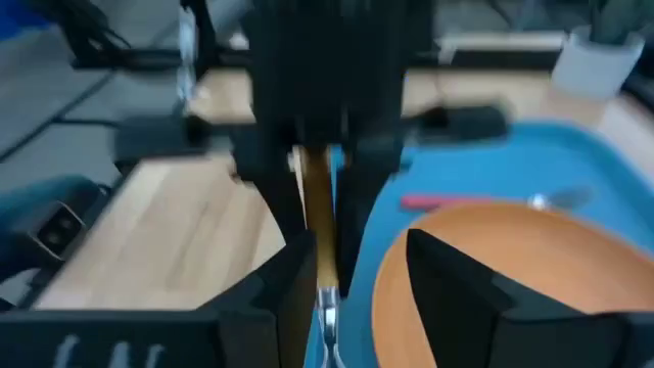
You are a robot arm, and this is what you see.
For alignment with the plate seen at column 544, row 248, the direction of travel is right.
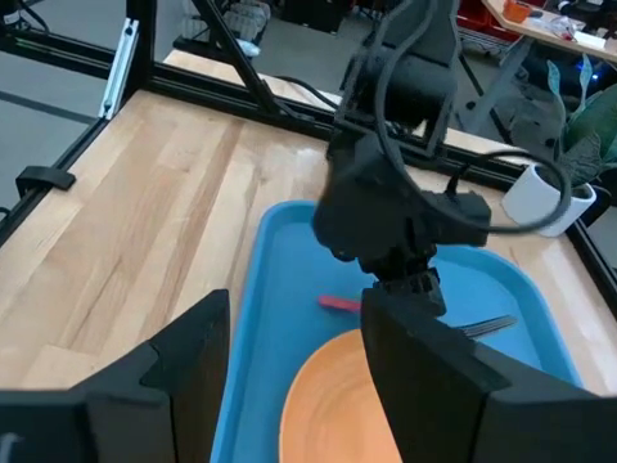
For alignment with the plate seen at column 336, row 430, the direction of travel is right.
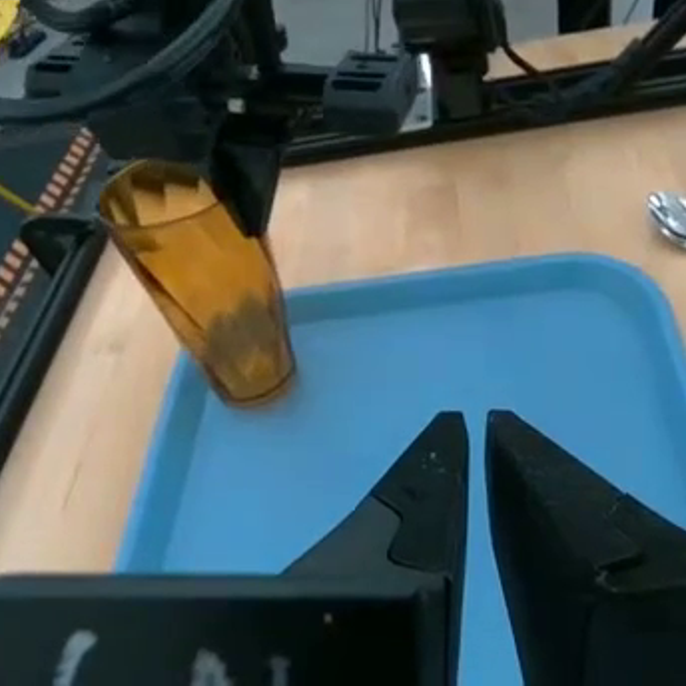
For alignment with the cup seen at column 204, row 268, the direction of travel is left.
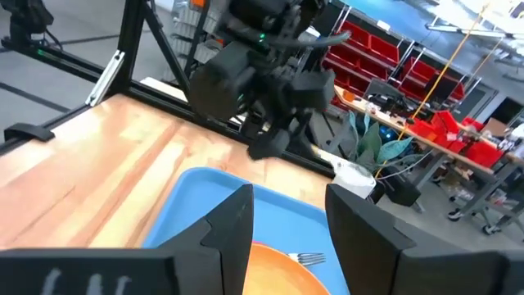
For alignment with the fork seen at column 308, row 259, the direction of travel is right.
